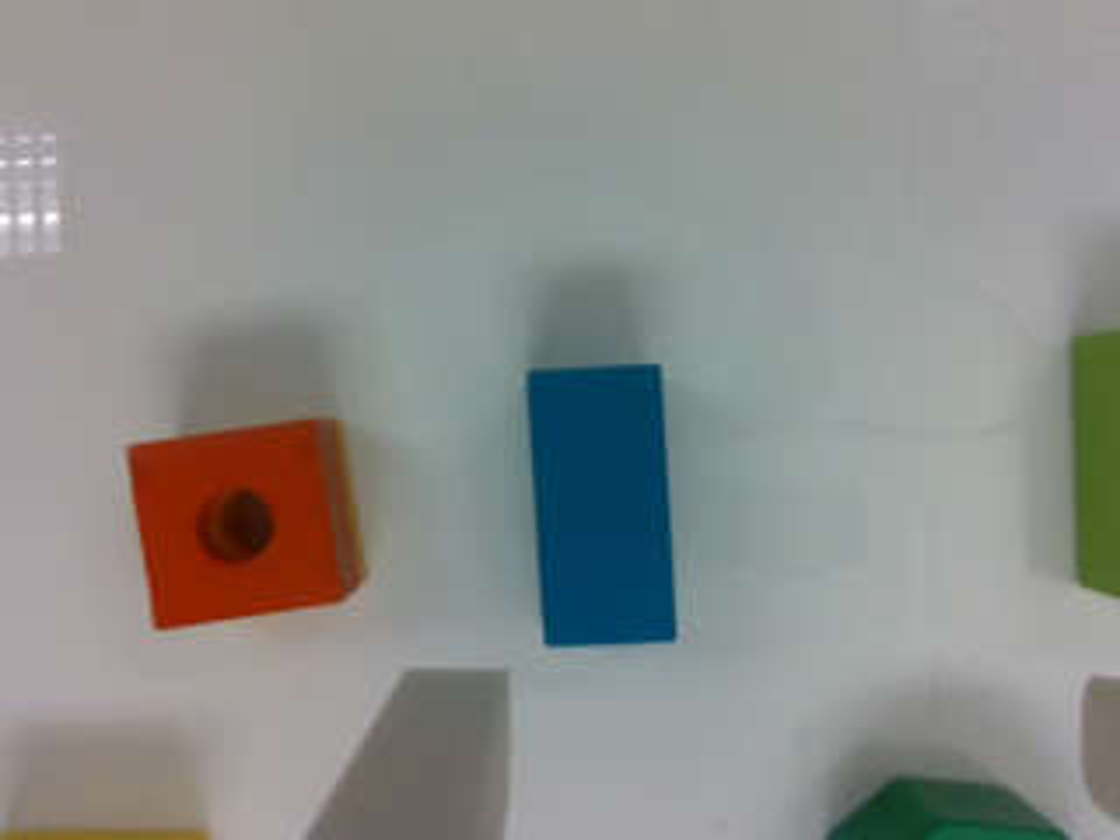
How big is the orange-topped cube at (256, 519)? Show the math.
Actual size ≈ 4.5 cm
Endpoints: (140, 538), (351, 505)
Size in the image = √((351 - 140)² + (538 - 505)²) = 214 px
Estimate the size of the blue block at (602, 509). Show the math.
Actual size ≈ 5.9 cm
Endpoints: (593, 368), (611, 643)
Size in the image = √((611 - 593)² + (643 - 368)²) = 276 px
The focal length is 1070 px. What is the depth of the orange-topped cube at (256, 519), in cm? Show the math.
Depth = focal length × actual size / size in the image = 1070 × 4.5 / 214 = 22.5 cm
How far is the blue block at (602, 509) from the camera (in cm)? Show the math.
Depth = focal length × actual size / size in the image = 1070 × 5.9 / 276 = 22.9 cm
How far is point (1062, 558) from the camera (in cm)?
25.6
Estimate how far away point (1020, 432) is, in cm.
25.6
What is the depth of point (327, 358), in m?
0.256
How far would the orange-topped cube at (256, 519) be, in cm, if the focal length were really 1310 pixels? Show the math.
Depth = focal length × actual size / size in the image = 1310 × 4.5 / 214 = 27.5 cm
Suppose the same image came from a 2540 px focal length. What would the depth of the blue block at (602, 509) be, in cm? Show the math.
Depth = focal length × actual size / size in the image = 2540 × 5.9 / 276 = 54.3 cm
